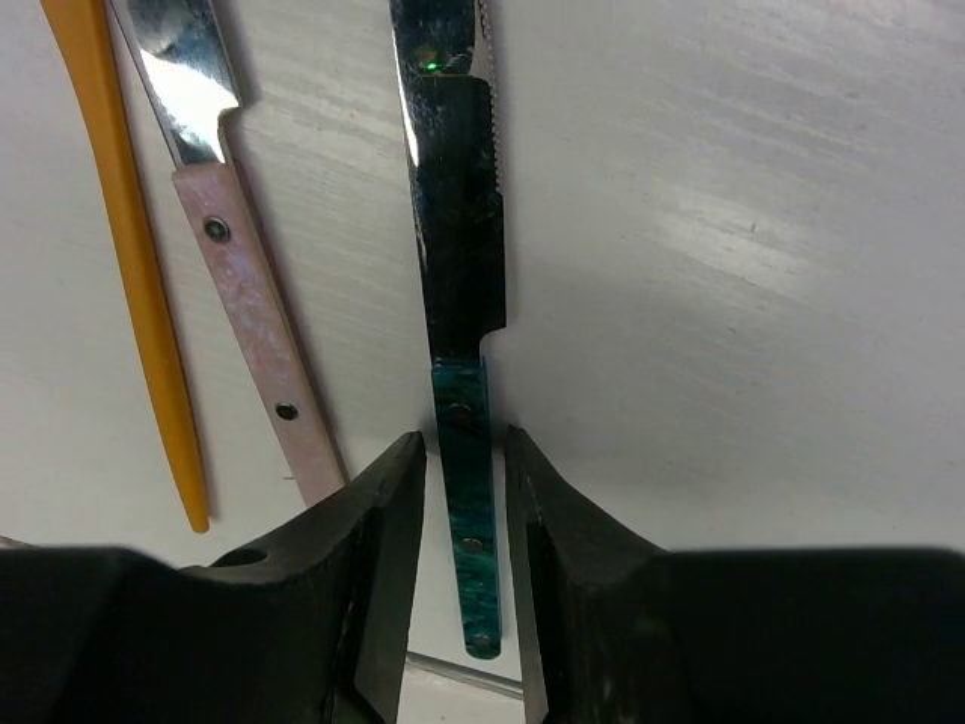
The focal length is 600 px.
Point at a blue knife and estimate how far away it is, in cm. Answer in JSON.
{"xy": [444, 59], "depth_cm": 10.1}
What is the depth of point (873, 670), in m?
0.030
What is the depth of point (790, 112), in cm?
10.2
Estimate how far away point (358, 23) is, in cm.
10.3
